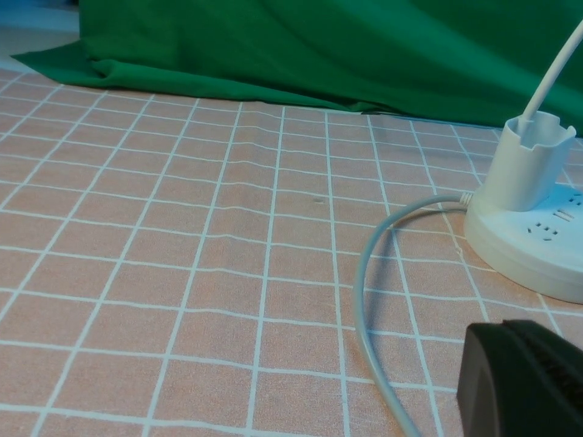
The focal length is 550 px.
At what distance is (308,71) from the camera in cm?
63.0

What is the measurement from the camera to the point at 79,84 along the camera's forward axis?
1.992 ft

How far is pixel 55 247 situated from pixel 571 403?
0.341 m

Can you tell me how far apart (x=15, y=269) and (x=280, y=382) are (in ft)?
0.595

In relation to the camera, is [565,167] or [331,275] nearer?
[331,275]

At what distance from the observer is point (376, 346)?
31.7 cm

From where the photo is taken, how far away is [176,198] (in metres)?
0.432

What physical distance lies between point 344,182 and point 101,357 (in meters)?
0.266

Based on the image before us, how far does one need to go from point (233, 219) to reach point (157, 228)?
5.7 cm

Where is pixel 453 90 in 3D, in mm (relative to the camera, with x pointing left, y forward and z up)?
(-184, 623, 145)

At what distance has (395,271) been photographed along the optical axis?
381 mm

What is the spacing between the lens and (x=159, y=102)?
1.946 ft

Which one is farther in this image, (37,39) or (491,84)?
(37,39)

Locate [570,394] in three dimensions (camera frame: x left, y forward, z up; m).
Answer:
(-0.046, 0.090, -0.029)

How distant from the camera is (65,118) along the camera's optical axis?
0.532 m

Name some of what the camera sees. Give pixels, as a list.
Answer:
- cord [359, 285]

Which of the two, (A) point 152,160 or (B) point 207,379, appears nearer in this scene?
(B) point 207,379

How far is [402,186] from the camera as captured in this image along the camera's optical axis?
49.0 cm
